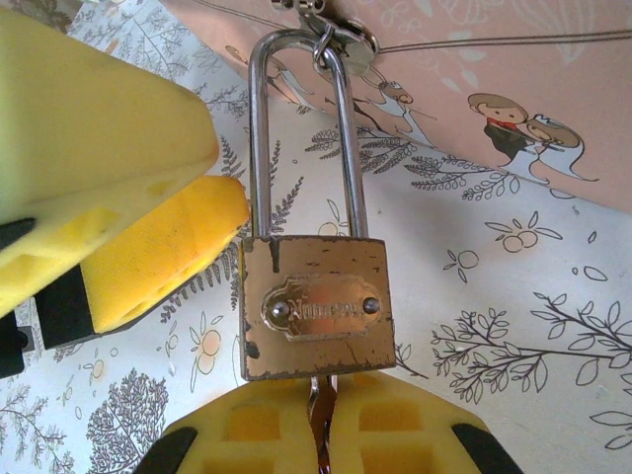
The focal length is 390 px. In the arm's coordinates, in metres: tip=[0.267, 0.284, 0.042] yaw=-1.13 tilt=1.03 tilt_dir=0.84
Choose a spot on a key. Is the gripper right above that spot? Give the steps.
Key: pixel (319, 407)
Spot straight below the gripper: (375, 391)
Offset right in the image: about 0.009 m (measured in the arm's xy plane; from this camera angle, the point appears left of the landing spot)
Offset up in the image: about -0.007 m
Image right, in the arm's axes = (cos(yaw), sin(yaw)) = (cos(-1.13), sin(-1.13)) = (0.427, -0.904)
Image up, in the arm's axes = (-sin(yaw), cos(yaw)) = (0.904, 0.427)
Move = offset right * image right + offset up * image up = 0.009 * (0.427, -0.904) + (-0.007) * (0.904, 0.427) = (-0.002, -0.011) m
New position = tip + move = (0.267, 0.284) + (-0.002, -0.011) = (0.265, 0.273) m
Distance to move = sqrt((-0.002)^2 + (-0.011)^2) = 0.011 m
Lined up (within 0.02 m)? 0.011 < 0.02, so yes
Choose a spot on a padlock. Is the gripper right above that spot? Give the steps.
Padlock: pixel (316, 306)
Spot straight below the gripper: (375, 391)
Offset right in the image: about 0.016 m (measured in the arm's xy plane; from this camera angle, the point appears left of the landing spot)
Offset up in the image: about 0.009 m
Image right, in the arm's axes = (cos(yaw), sin(yaw)) = (cos(-1.13), sin(-1.13)) = (0.427, -0.904)
Image up, in the arm's axes = (-sin(yaw), cos(yaw)) = (0.904, 0.427)
Move = offset right * image right + offset up * image up = 0.016 * (0.427, -0.904) + 0.009 * (0.904, 0.427) = (0.015, -0.011) m
New position = tip + move = (0.267, 0.284) + (0.015, -0.011) = (0.282, 0.273) m
Distance to move = sqrt(0.015^2 + (-0.011)^2) = 0.019 m
Lined up (within 0.02 m)? 0.019 < 0.02, so yes
